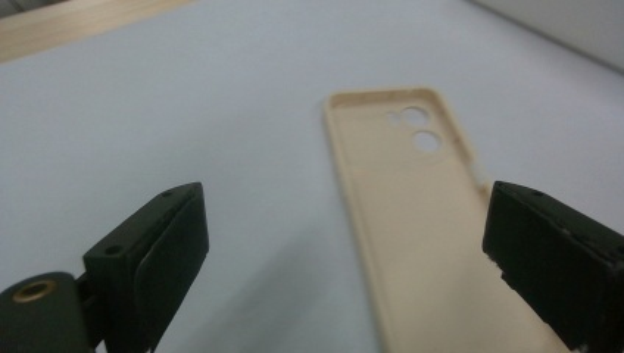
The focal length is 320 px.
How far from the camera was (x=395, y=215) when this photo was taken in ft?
0.56

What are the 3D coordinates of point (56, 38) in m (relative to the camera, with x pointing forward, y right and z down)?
(0.255, -0.206, -0.111)

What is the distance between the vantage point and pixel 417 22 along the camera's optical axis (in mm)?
274

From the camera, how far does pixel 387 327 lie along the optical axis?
139mm

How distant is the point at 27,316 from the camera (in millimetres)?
50

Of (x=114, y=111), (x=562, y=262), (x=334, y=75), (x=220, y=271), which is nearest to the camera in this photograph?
(x=562, y=262)

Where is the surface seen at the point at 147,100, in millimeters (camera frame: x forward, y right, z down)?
(201, -104, -48)

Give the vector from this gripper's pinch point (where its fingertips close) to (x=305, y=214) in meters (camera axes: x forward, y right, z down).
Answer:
(0.052, -0.013, 0.012)

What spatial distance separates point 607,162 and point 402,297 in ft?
0.56

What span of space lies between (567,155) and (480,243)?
3.88 inches

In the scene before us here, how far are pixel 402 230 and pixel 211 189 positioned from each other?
0.10m

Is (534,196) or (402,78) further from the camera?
(402,78)

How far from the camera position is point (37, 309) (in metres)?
0.05

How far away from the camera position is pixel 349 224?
16.5cm

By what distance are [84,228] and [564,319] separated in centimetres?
18.4

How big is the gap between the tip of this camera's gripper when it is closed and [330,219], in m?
0.05

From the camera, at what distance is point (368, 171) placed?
7.23 inches

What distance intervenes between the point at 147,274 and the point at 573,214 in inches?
3.70

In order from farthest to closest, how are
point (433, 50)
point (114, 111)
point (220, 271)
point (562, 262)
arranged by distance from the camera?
point (433, 50), point (114, 111), point (220, 271), point (562, 262)

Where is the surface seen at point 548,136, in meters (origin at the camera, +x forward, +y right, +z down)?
(0.211, 0.157, -0.027)

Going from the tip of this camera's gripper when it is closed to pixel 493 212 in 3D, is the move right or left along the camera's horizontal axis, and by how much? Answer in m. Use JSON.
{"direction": "right", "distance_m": 0.041}

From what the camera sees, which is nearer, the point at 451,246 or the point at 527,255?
the point at 527,255

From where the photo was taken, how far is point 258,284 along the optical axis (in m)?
0.14

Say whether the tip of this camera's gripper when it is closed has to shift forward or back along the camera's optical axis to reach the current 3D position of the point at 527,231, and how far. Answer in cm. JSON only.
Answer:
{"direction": "back", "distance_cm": 3.6}

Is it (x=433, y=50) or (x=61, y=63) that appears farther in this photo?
(x=433, y=50)

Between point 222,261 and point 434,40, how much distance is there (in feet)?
0.78

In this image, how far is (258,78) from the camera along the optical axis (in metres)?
0.22
